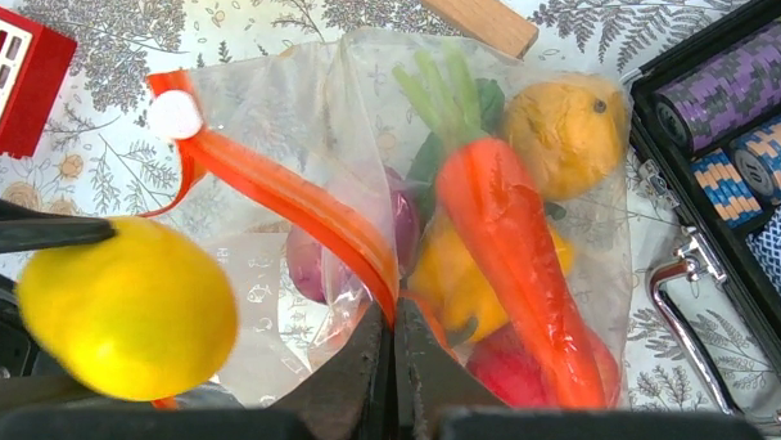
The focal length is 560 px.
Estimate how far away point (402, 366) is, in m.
0.10
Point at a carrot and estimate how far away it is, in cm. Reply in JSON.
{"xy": [556, 335], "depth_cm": 15.2}
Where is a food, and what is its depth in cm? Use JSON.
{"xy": [125, 299], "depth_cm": 15.4}
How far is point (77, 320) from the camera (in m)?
0.15
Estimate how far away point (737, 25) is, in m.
0.28
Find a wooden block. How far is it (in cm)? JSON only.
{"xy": [457, 0], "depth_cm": 34.1}
